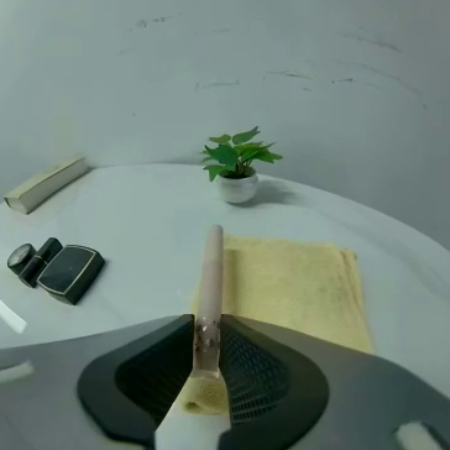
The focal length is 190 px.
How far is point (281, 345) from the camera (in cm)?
7.3
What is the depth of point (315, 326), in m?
0.114
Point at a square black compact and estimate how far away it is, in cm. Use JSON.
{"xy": [76, 266], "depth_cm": 17.7}
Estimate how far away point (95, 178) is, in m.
0.429
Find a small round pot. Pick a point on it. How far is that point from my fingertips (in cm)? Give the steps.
Where the fingertips would meet: at (200, 316), depth: about 10.7 cm
Small round pot: at (234, 192), depth: about 24.8 cm
Forward = object depth - fingertip depth = 24.8 - 10.7 = 14.1 cm
Right of the fingertips: about 3.7 cm
Down from the fingertips: about -10.1 cm
Straight-line distance = sqrt(forward^2 + right^2 + down^2) = sqrt(14.1^2 + 3.7^2 + (-10.1)^2) = 17.7 cm
